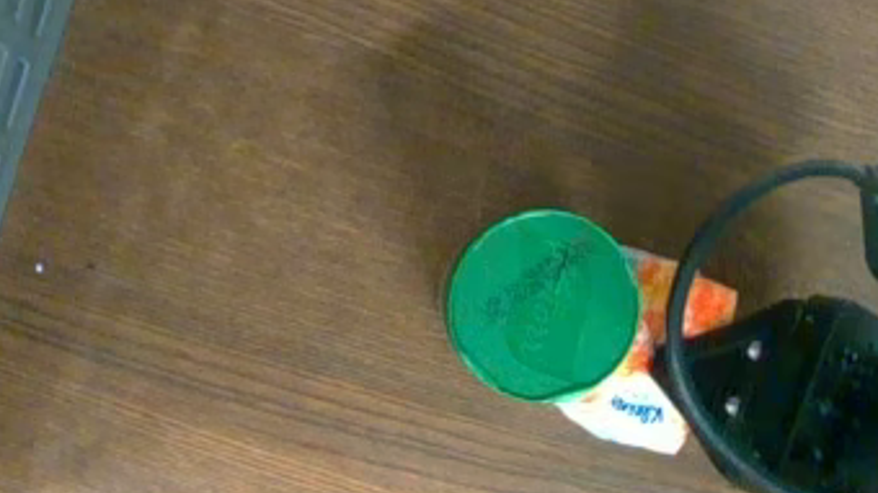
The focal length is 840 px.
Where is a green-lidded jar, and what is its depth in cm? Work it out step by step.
Position in the image: (541, 287)
Endpoints: (465, 362), (621, 251)
Size in pixels = √((621 − 465)² + (362 − 251)²) = 191 px
True size ≈ 6.5 cm
Distance from the camera = focal length × true size / size in pixels = 840 × 6.5 / 191 = 28.6 cm
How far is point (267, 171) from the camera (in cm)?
36.2
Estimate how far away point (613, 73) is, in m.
0.37
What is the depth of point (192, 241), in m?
0.36
